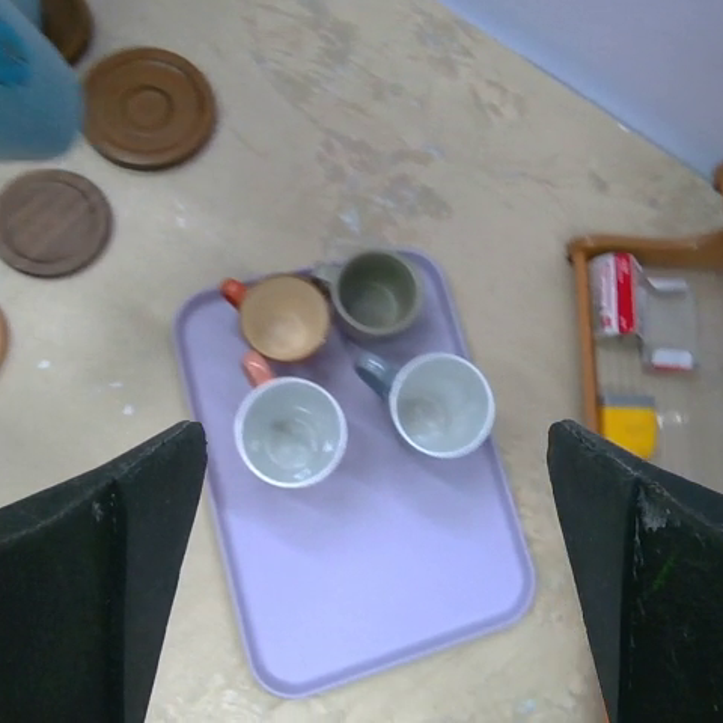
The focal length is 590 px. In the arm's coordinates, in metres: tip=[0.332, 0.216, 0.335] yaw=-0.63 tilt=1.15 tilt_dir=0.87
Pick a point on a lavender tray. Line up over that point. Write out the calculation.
Lavender tray: pixel (365, 571)
Spot straight below the gripper: (318, 491)
Offset right in the picture ≈ 0.037 m
Offset up in the picture ≈ -0.059 m
Picture right, in the arm's axes = (cos(yaw), sin(yaw)) = (cos(-0.63), sin(-0.63)) = (0.808, -0.589)
Picture up, in the arm's axes = (-sin(yaw), cos(yaw)) = (0.589, 0.808)
Move = offset right * picture right + offset up * picture up = 0.037 * (0.808, -0.589) + (-0.059) * (0.589, 0.808) = (-0.005, -0.069) m
Target = tip + move = (0.332, 0.216) + (-0.005, -0.069) = (0.327, 0.147) m
Distance to move = sqrt((-0.005)^2 + (-0.069)^2) = 0.069 m
Lined up to begin with (within 0.02 m)? 0.069 >= 0.02, so no
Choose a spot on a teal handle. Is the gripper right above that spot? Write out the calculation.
Teal handle: pixel (375, 372)
Spot straight below the gripper: (318, 491)
Offset right in the picture ≈ 0.034 m
Offset up in the picture ≈ 0.077 m
Picture right, in the arm's axes = (cos(yaw), sin(yaw)) = (cos(-0.63), sin(-0.63)) = (0.808, -0.589)
Picture up, in the arm's axes = (-sin(yaw), cos(yaw)) = (0.589, 0.808)
Move = offset right * picture right + offset up * picture up = 0.034 * (0.808, -0.589) + 0.077 * (0.589, 0.808) = (0.073, 0.042) m
Target = tip + move = (0.332, 0.216) + (0.073, 0.042) = (0.405, 0.258) m
Distance to move = sqrt(0.073^2 + 0.042^2) = 0.084 m
Lined up (within 0.02 m)? 0.084 >= 0.02, so no
